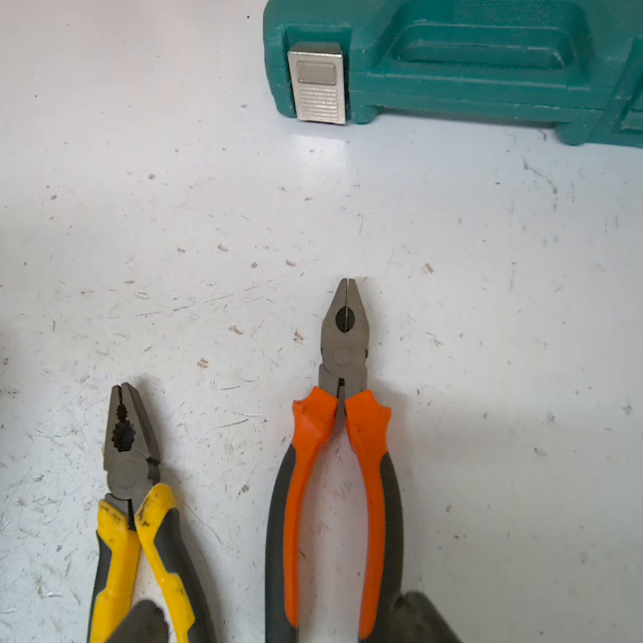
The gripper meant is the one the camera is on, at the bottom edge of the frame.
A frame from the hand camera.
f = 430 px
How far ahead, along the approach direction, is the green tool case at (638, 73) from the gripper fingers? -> Around 18.5 cm.
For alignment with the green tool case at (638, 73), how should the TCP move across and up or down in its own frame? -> Right by 16.8 cm, then up by 11.8 cm.
